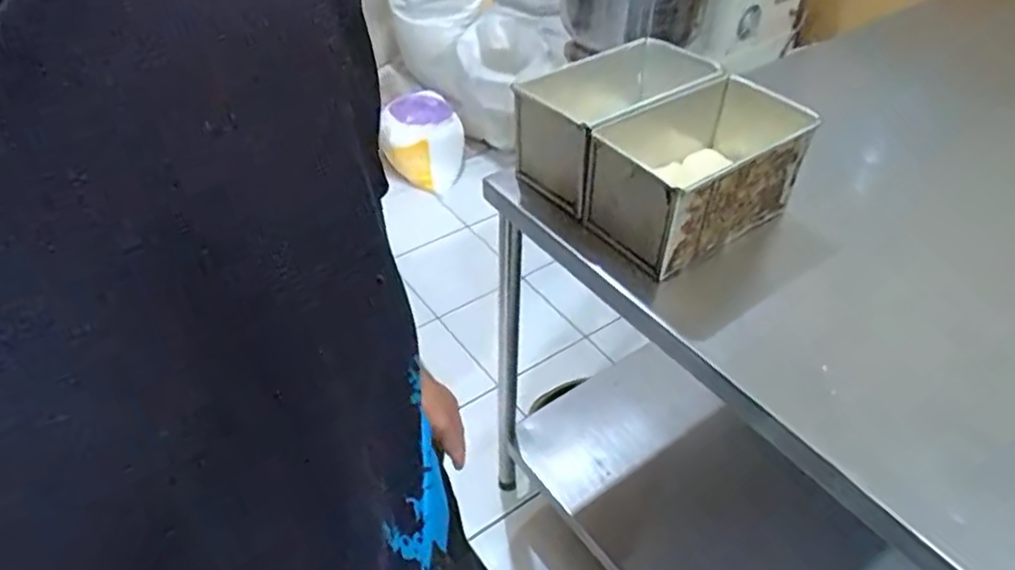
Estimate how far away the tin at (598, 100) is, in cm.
94.7
